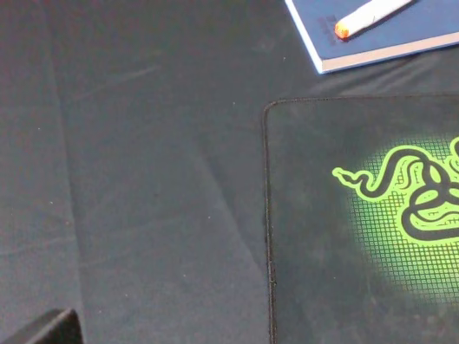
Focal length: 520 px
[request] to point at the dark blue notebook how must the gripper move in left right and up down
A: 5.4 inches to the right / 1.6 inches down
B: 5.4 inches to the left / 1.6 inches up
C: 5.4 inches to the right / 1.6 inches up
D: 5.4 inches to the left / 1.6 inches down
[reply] C
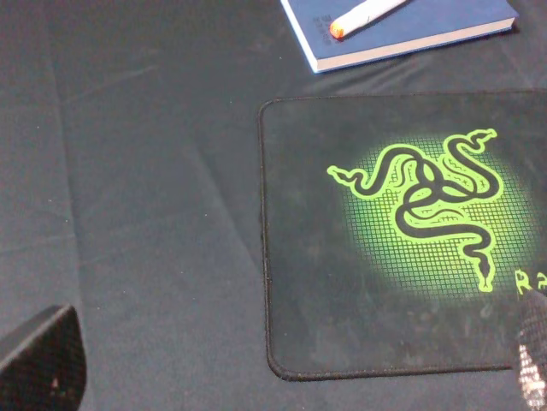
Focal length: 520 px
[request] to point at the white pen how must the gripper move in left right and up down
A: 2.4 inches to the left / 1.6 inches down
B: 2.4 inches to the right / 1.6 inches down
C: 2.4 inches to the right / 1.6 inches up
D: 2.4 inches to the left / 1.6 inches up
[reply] C
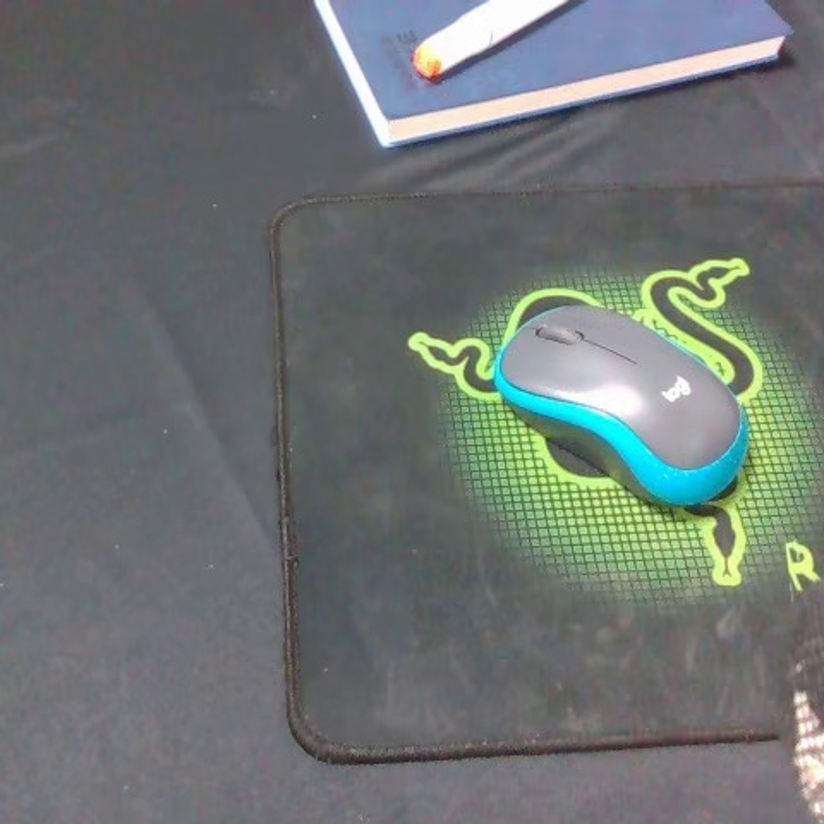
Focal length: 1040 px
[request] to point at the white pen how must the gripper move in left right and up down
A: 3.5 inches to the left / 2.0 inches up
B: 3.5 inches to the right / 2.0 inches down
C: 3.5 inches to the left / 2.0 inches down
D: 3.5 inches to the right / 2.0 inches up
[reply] D
